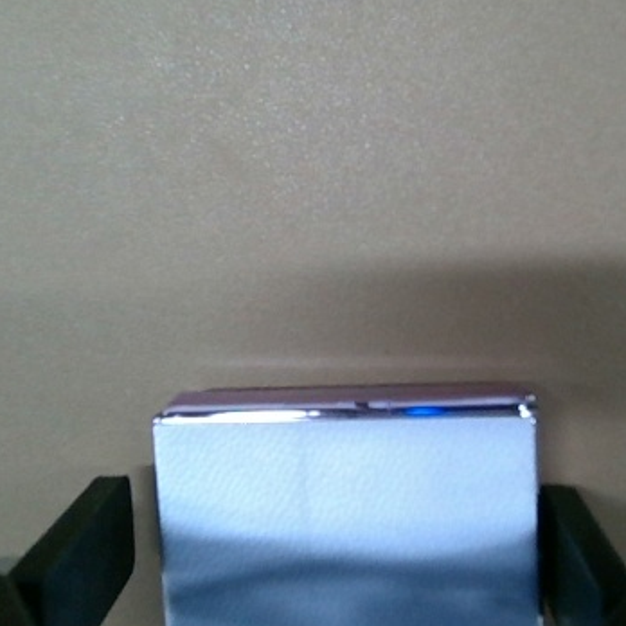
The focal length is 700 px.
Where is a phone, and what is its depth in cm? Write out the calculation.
Location: (351, 526)
Opposite edges: (161, 537), (535, 527)
Apparent size = √((535 − 161)² + (537 − 527)²) = 374 px
Physical size ≈ 7.2 cm
Distance = focal length × physical size ÷ apparent size = 700 × 7.2 ÷ 374 = 13.5 cm
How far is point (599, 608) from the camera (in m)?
0.109
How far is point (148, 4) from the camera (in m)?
0.149
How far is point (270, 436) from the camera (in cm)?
13.2
